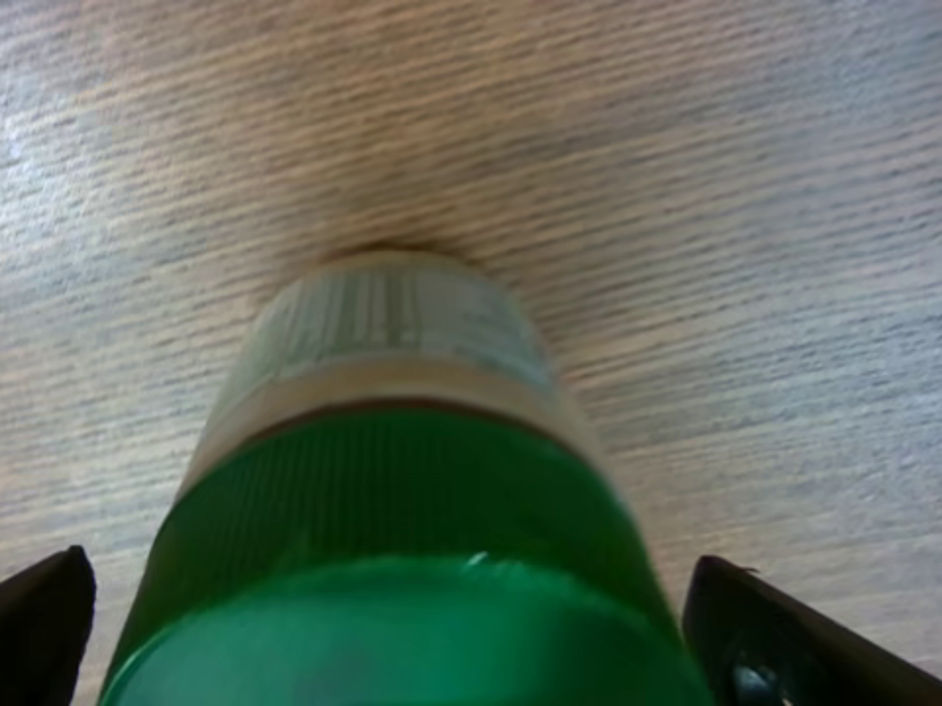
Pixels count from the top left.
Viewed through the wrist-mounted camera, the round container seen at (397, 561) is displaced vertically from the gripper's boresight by 3 cm up.
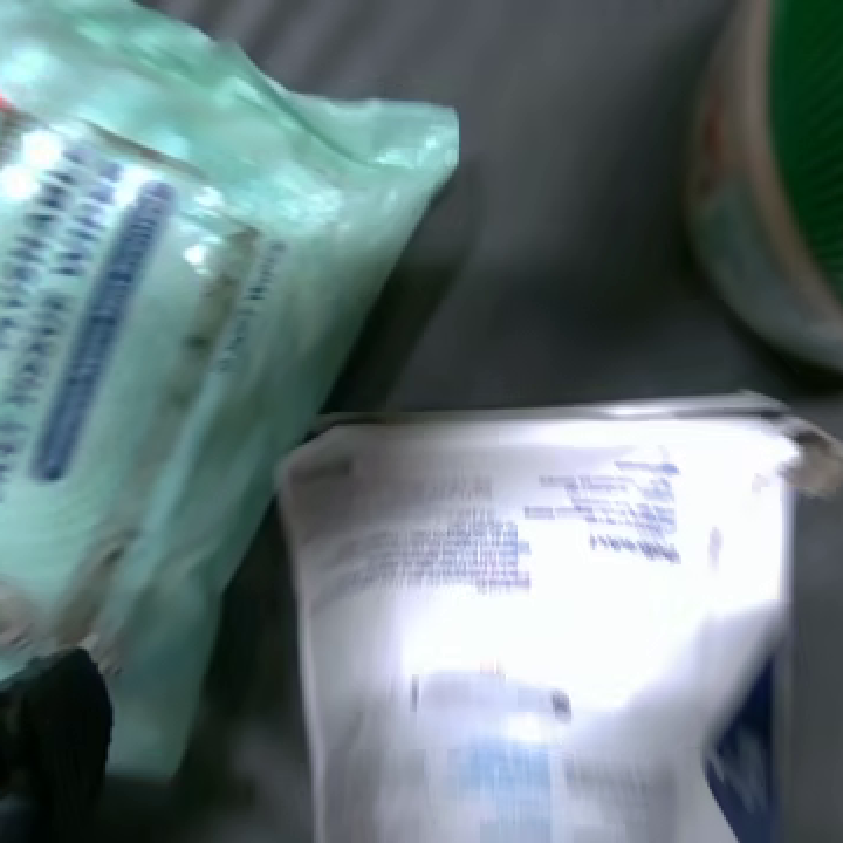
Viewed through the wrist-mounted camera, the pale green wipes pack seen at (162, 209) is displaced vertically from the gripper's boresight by 5 cm up.
